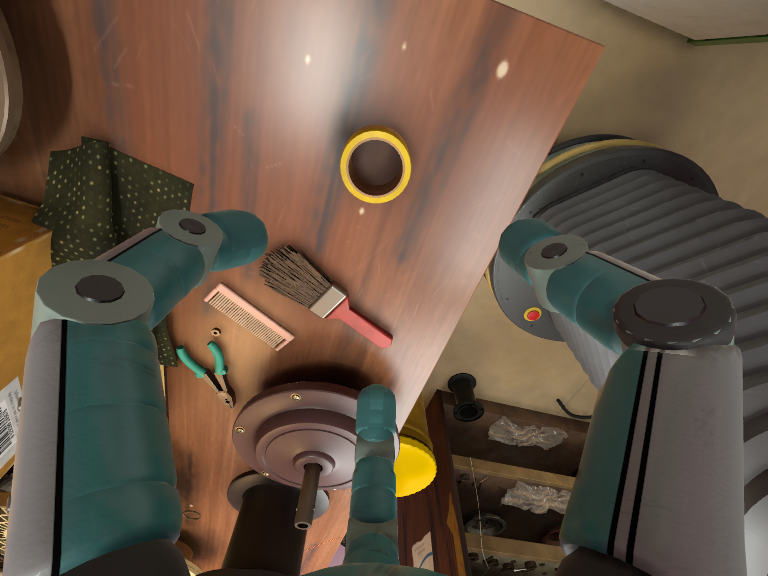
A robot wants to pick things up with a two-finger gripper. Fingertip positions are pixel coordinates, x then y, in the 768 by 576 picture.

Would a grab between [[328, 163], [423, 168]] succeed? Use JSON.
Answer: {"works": true}

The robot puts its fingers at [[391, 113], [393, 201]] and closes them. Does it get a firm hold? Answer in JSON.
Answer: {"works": true}

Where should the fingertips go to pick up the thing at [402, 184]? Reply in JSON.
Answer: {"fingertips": [[326, 155], [425, 167]]}

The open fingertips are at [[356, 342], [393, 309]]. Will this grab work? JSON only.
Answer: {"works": false, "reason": "off_balance"}

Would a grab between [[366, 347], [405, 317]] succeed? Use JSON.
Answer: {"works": false, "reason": "off_balance"}

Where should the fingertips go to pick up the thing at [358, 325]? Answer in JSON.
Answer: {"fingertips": [[317, 320], [351, 276]]}

